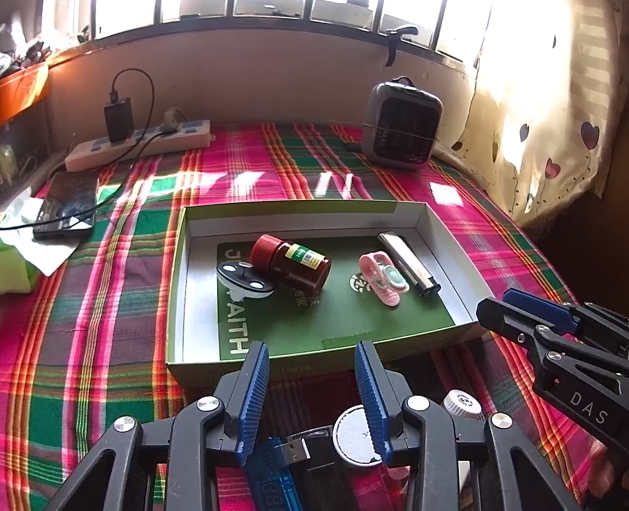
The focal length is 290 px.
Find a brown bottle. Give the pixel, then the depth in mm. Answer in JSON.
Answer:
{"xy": [293, 261], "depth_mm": 206}

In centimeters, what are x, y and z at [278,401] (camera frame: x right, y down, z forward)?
(-2.2, 9.0, 15.9)

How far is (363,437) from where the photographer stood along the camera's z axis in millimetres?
121

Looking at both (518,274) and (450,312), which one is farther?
(518,274)

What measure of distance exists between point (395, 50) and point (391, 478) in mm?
650

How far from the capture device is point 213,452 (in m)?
0.06

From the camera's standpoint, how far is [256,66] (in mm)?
444

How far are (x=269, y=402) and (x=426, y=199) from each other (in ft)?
1.10

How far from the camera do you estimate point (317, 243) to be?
10.52 inches

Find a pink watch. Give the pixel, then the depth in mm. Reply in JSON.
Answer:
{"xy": [380, 279], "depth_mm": 223}

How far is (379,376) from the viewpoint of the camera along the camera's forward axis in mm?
91

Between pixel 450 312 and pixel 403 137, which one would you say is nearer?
pixel 450 312

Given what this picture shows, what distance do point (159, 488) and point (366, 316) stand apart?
0.621 ft

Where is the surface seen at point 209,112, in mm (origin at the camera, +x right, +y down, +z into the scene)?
(-200, -281, 479)

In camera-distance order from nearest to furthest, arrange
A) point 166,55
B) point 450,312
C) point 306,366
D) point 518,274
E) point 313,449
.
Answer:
1. point 313,449
2. point 306,366
3. point 450,312
4. point 518,274
5. point 166,55

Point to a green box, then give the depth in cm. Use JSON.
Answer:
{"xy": [458, 294], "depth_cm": 24.6}

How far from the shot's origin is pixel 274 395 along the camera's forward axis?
161mm

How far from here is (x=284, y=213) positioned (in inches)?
10.15

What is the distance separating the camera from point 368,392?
0.289 feet

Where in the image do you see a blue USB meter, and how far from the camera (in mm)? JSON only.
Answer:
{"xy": [273, 489], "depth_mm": 106}

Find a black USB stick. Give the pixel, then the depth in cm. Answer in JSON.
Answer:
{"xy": [326, 484], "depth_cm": 10.9}

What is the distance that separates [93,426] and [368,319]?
214 millimetres

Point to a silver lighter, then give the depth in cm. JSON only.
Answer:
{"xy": [408, 264], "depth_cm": 24.9}
